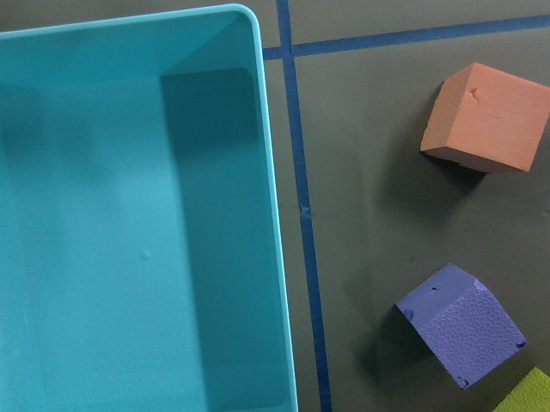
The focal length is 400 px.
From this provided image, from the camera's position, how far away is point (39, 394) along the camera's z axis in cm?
36.5

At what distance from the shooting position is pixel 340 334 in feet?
1.18

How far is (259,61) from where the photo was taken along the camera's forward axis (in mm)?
234

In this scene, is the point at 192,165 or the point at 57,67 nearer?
the point at 57,67

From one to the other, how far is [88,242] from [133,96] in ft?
0.44

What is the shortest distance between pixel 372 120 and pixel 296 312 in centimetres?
18.1

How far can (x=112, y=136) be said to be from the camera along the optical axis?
34.5 cm

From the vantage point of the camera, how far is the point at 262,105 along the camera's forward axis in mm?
240

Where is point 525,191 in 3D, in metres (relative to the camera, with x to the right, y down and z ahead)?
(0.216, -0.014, 0.344)

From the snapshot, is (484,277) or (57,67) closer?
(57,67)

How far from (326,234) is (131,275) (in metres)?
0.18

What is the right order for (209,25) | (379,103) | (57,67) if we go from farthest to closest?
1. (379,103)
2. (57,67)
3. (209,25)

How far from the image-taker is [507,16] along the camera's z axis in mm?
330

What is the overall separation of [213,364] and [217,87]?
246 mm

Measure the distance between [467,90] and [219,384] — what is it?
0.32 m

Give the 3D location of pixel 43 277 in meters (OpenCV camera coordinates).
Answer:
(-0.208, 0.062, 0.358)

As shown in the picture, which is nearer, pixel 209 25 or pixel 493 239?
pixel 209 25

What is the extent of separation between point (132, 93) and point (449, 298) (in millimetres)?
306

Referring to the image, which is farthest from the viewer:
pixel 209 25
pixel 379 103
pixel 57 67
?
pixel 379 103

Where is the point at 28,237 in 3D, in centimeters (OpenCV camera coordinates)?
(-21.9, 2.6, 35.5)

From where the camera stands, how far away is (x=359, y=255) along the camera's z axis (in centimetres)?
35.2

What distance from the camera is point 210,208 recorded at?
350 mm

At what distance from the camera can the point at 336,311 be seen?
14.08 inches
